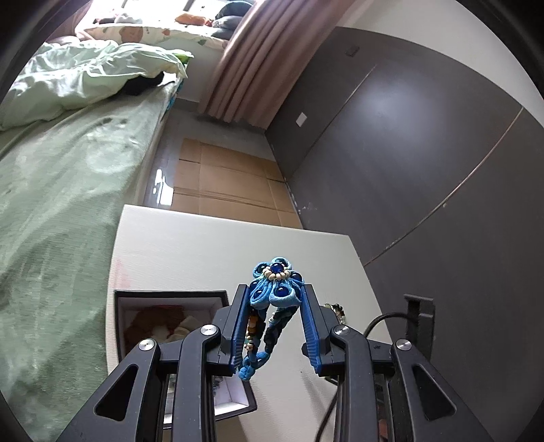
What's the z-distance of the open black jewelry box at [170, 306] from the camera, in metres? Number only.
0.170
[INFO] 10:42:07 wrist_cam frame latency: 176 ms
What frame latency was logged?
176 ms
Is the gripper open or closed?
Partly open
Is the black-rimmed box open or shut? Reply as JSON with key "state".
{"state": "open"}
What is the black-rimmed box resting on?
The black-rimmed box is on the white table.
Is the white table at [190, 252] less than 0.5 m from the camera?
Yes.
